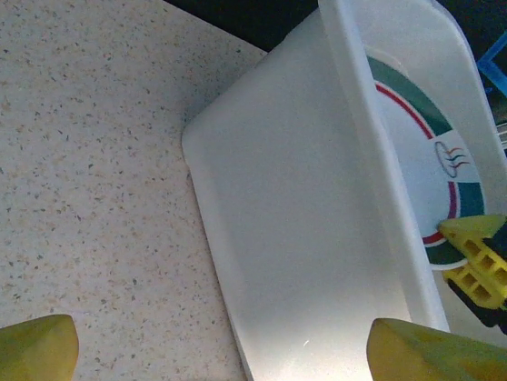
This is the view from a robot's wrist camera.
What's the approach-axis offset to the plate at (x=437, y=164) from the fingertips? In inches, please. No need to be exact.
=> about 10 inches
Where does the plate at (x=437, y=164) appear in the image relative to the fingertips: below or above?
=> above
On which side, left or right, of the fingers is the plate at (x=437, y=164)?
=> right
